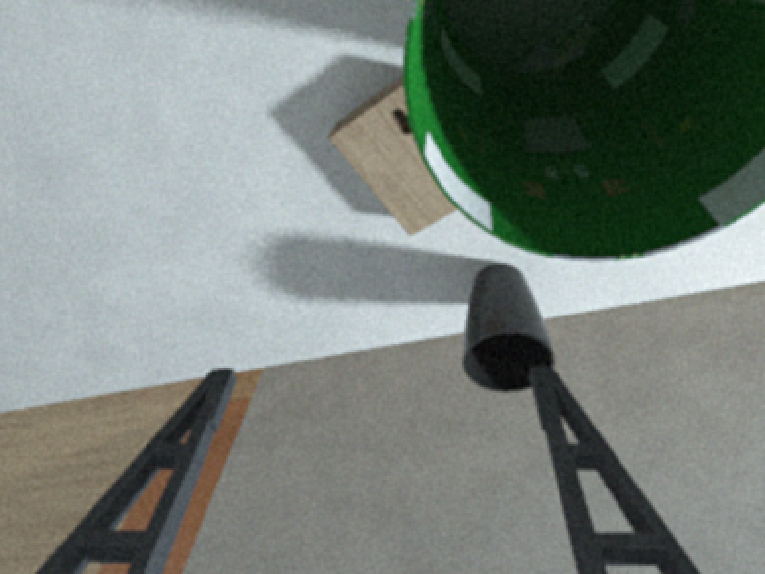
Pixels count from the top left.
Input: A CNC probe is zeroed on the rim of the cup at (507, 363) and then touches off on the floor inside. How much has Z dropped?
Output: 6.4cm
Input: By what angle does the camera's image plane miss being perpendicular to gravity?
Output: 40 degrees
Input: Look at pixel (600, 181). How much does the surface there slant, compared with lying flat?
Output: 89 degrees
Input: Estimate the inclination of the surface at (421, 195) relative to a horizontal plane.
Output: 0 degrees
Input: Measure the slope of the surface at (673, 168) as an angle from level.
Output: 89 degrees
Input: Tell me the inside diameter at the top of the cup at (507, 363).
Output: 4.9cm
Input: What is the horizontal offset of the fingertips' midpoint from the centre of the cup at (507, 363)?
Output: 13.1cm
